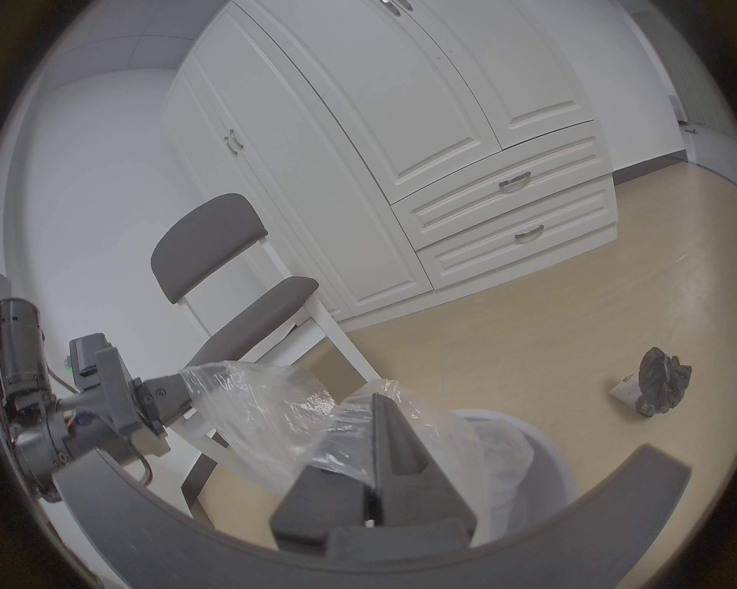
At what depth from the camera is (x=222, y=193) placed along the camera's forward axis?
2.502 ft

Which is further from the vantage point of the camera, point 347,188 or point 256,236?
point 347,188

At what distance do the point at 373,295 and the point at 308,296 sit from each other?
0.593 m

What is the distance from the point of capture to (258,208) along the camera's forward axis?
0.766 meters

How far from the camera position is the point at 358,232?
2.367 ft

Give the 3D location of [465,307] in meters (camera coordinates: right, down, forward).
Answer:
(0.368, 0.045, 0.710)

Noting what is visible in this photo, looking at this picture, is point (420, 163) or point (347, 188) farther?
point (347, 188)

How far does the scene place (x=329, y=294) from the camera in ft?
3.045

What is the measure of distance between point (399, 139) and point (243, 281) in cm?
105.1

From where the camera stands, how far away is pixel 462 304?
28.77 inches

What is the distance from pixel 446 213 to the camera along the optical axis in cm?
59.1

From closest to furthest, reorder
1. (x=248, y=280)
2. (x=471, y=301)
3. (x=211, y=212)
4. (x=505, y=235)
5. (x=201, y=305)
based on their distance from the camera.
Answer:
(x=211, y=212) → (x=505, y=235) → (x=471, y=301) → (x=201, y=305) → (x=248, y=280)

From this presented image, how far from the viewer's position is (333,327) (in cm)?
32.1

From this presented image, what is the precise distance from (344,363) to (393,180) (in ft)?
2.432

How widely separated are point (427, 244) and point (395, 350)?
406 mm

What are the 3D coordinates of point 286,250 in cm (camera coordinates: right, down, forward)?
(-37.3, -20.2, 85.3)

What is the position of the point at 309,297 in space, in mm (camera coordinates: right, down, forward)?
(-92, 3, 301)

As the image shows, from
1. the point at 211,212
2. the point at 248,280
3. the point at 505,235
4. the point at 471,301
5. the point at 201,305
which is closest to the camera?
the point at 211,212

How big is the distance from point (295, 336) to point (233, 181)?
866mm

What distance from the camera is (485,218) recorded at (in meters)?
0.562

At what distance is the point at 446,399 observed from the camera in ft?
1.500

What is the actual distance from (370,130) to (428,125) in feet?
0.587

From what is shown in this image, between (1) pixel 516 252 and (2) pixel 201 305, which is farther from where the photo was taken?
(2) pixel 201 305
